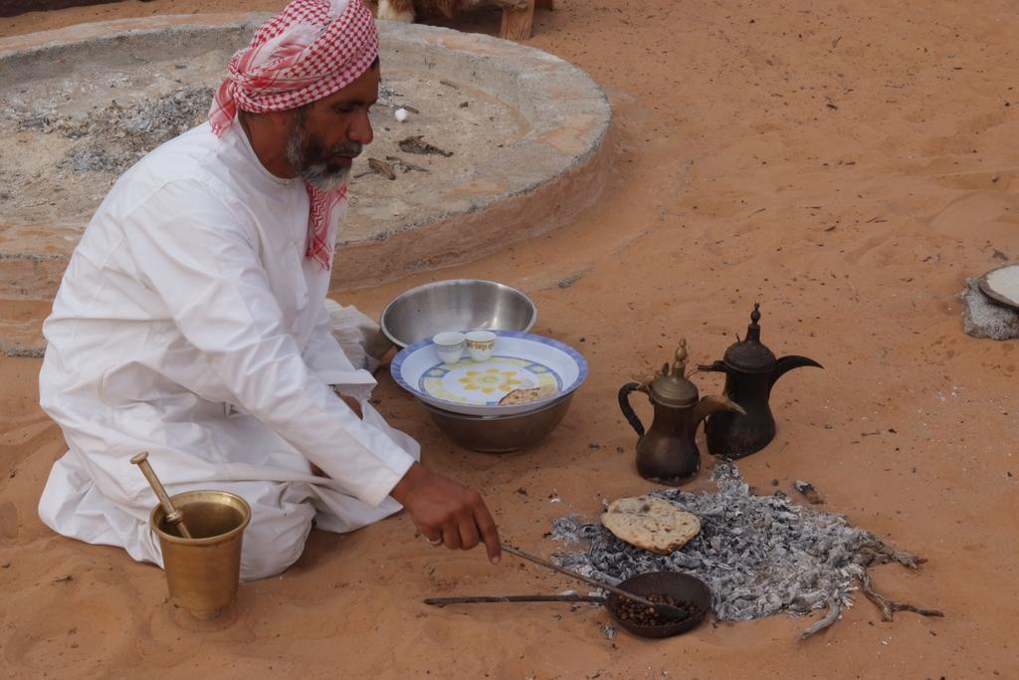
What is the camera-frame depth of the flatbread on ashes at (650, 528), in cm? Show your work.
Edge pixels: (609, 503), (688, 542)
Real size across the view ≈ 23.9 cm
Size in pixels = sqrt((688 - 609)^2 + (542 - 503)^2) = 88 px
Focal length ≈ 1100 px
Distance = focal length * real size / size in pixels = 1100 * 23.9 / 88 = 298.8 cm
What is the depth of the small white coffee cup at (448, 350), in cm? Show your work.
Edge pixels: (448, 331), (448, 365)
Real size across the view ≈ 11.3 cm
Size in pixels = 365 - 331 = 34 px
Distance = focal length * real size / size in pixels = 1100 * 11.3 / 34 = 365.6 cm
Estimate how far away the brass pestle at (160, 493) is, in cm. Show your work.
Edge pixels: (136, 454), (185, 538)
Real size across the view ≈ 22.9 cm
Size in pixels = sqrt((185 - 136)^2 + (538 - 454)^2) = 97 px
Distance = focal length * real size / size in pixels = 1100 * 22.9 / 97 = 259.7 cm
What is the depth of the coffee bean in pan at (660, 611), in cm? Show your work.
Edge pixels: (614, 609), (696, 609)
Real size across the view ≈ 20.4 cm
Size in pixels = 696 - 614 = 82 px
Distance = focal length * real size / size in pixels = 1100 * 20.4 / 82 = 273.7 cm
